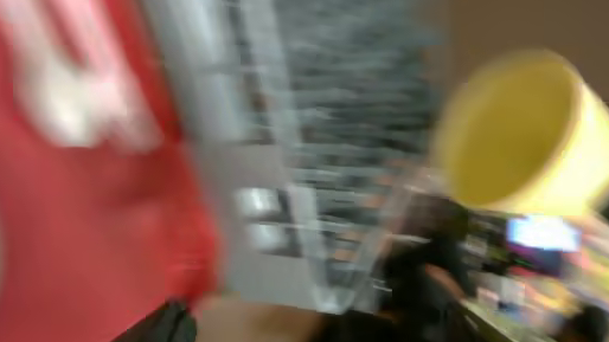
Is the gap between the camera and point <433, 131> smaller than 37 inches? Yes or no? Yes
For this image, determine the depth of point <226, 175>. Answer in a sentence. From the lens, point <226, 175> is about 285 millimetres away.
